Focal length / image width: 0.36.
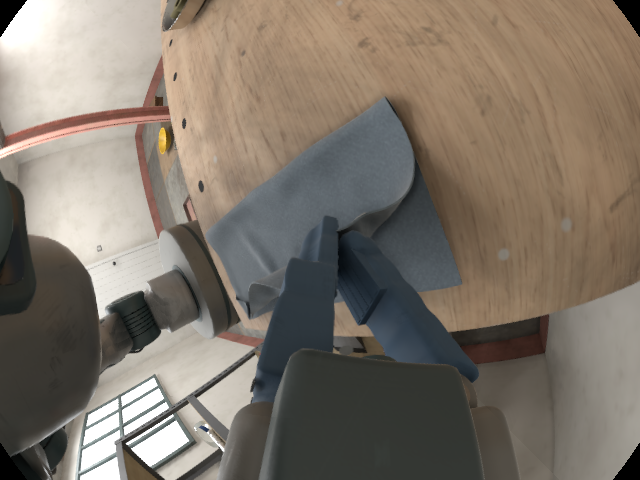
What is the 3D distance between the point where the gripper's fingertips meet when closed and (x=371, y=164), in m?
0.06

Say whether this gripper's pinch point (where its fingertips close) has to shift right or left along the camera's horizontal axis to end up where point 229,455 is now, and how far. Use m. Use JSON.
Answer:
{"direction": "left", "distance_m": 0.026}

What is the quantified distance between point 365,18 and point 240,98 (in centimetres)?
15.6

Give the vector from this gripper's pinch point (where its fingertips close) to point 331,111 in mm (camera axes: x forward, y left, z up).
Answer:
(9, -1, 101)

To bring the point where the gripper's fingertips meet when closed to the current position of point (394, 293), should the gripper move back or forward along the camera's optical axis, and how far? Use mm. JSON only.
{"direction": "back", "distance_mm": 54}

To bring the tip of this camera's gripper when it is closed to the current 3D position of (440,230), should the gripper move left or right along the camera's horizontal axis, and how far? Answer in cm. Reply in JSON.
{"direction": "right", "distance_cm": 7.4}

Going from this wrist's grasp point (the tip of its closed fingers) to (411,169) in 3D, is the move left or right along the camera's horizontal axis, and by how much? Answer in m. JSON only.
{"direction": "right", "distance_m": 0.049}

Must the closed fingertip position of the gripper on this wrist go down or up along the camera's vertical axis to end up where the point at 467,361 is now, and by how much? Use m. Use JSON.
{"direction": "down", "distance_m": 0.048}

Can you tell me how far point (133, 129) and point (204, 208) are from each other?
14.513ft

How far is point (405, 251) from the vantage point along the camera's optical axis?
0.16 metres

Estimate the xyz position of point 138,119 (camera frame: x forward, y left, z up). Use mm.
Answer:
(1640, 1930, 1281)

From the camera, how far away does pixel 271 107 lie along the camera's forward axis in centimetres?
19.0

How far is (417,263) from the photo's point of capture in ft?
0.52

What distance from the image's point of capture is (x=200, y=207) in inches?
12.74

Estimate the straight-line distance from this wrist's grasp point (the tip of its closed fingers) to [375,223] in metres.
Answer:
0.03

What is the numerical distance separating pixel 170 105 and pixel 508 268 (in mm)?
534

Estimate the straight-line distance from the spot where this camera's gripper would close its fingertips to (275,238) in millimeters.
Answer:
102

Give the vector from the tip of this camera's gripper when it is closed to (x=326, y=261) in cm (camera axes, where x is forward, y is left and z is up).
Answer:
(-5.1, 0.6, -1.0)

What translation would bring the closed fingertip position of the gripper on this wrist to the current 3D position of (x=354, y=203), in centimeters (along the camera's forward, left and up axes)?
(2.1, -1.8, 2.8)

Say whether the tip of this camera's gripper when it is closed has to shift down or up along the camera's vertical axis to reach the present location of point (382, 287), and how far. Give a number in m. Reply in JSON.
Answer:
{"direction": "down", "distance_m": 0.021}
